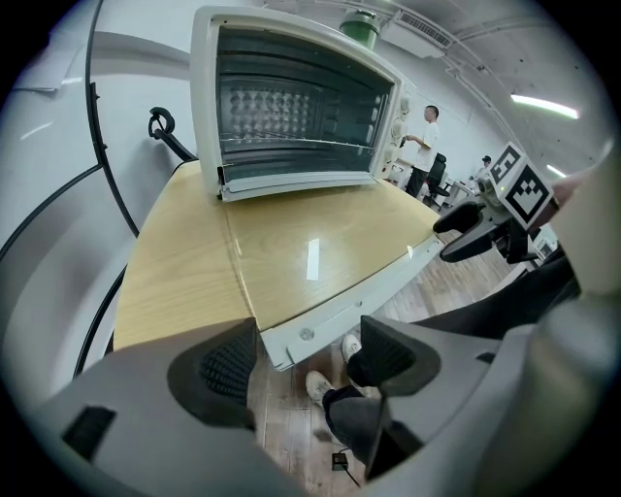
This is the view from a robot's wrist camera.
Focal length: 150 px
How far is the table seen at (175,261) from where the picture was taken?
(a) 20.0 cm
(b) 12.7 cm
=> (b) 12.7 cm
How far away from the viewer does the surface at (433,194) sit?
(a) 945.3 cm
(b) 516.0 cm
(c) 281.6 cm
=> (c) 281.6 cm
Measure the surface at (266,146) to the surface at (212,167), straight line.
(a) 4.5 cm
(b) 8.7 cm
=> (b) 8.7 cm
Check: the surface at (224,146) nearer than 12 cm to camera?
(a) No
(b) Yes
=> (a) No
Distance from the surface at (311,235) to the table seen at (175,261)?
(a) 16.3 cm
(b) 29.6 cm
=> (a) 16.3 cm
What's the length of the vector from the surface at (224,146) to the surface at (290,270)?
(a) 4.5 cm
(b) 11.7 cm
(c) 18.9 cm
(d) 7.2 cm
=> (c) 18.9 cm
